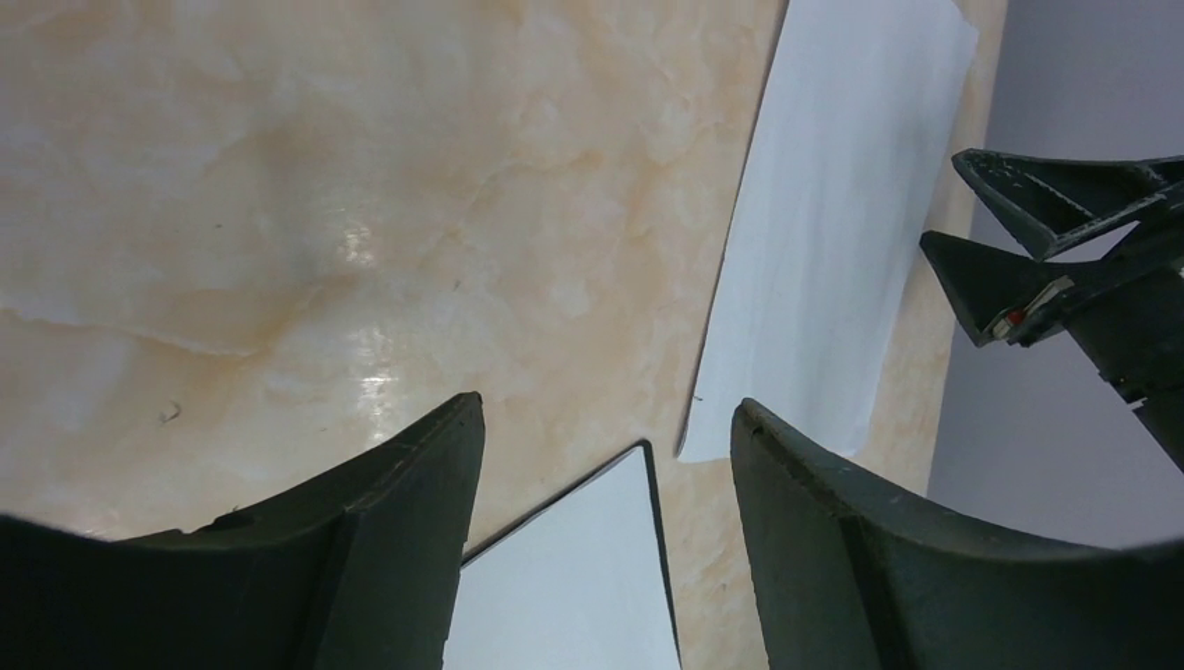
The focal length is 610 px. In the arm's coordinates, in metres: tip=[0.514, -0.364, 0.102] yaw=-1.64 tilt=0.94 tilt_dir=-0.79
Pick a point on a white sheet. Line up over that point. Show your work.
White sheet: at (873, 56)
Where the gripper would land: (453, 356)
Error right in the image ≈ 0.262 m
Error up in the image ≈ 0.131 m
Image right, in the arm's axes = (cos(yaw), sin(yaw)) = (cos(-1.64), sin(-1.64)) = (-0.069, -0.998)
Image up, in the arm's axes = (-sin(yaw), cos(yaw)) = (0.998, -0.069)
Move = error right × image right + error up × image up = 0.262 × (-0.069, -0.998) + 0.131 × (0.998, -0.069) = (0.113, -0.271) m
Goal = tip + move = (0.514, -0.364) + (0.113, -0.271) = (0.627, -0.635) m
Length of the move = √(0.113² + (-0.271)²) = 0.294 m
Lined up before moving (within 0.02 m)? 0.294 ≥ 0.02, so no
